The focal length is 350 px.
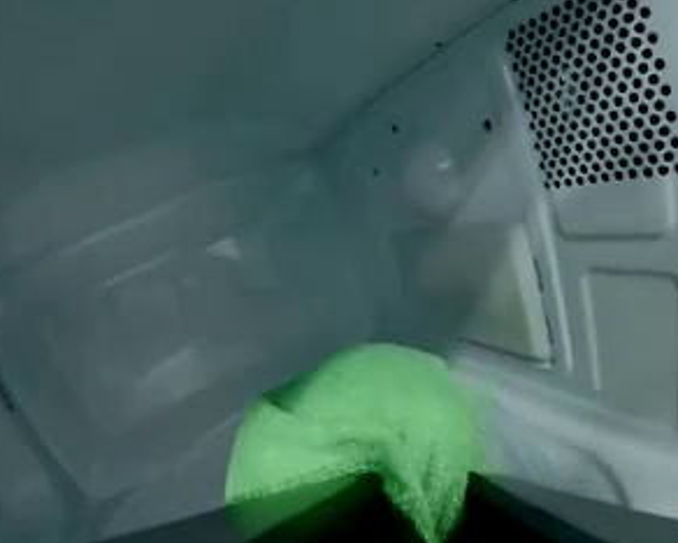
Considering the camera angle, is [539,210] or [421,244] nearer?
[539,210]

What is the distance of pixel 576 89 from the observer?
0.089 metres

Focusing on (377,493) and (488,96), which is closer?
(377,493)

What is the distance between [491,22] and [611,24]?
0.153ft

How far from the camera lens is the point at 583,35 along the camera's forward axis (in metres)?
0.081

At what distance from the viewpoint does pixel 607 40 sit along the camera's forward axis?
0.245 feet

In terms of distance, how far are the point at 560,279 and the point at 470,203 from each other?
0.055 m

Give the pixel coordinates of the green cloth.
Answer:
(363,449)

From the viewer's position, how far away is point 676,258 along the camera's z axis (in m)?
0.076

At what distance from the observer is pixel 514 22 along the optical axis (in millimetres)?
99

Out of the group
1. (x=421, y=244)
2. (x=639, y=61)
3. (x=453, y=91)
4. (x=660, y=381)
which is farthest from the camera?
(x=421, y=244)

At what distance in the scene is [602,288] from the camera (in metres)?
0.105

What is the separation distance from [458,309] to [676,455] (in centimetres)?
13.2

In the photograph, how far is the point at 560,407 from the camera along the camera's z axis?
141mm

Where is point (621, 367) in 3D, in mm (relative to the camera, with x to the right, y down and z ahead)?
(109, 37, 106)

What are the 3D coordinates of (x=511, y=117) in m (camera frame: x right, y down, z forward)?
(0.062, -0.059, 0.115)

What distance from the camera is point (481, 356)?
0.188 metres
